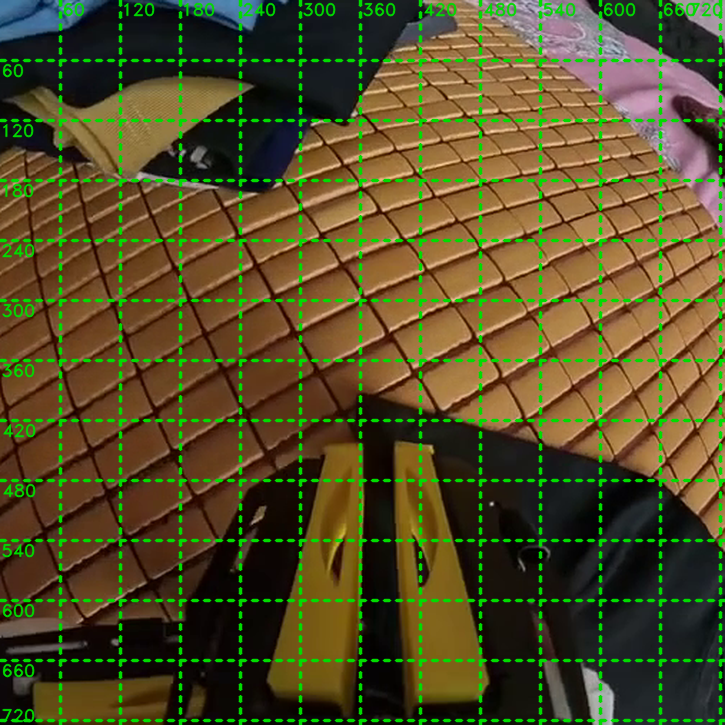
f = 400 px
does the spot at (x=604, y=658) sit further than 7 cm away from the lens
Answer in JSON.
{"estimate": true}

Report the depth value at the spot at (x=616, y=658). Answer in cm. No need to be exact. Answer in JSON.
{"estimate_cm": 16}

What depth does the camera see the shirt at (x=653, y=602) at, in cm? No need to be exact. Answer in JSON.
{"estimate_cm": 17}

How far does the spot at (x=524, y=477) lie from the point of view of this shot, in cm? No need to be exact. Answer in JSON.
{"estimate_cm": 20}

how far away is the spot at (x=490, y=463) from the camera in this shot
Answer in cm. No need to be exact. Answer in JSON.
{"estimate_cm": 20}

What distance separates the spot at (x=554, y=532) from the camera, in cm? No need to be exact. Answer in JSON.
{"estimate_cm": 19}

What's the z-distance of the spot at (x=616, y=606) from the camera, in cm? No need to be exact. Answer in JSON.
{"estimate_cm": 17}

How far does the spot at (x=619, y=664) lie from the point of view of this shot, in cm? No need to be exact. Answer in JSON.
{"estimate_cm": 16}

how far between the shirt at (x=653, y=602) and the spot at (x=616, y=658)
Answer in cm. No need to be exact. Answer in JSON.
{"estimate_cm": 4}

